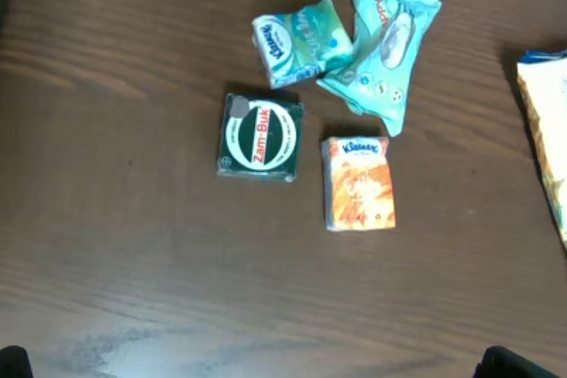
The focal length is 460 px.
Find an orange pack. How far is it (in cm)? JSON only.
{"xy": [357, 174], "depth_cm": 35.6}
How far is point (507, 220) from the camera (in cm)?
40.0
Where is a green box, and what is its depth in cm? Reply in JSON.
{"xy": [261, 124], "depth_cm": 36.2}
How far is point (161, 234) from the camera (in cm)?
37.3
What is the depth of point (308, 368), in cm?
37.6
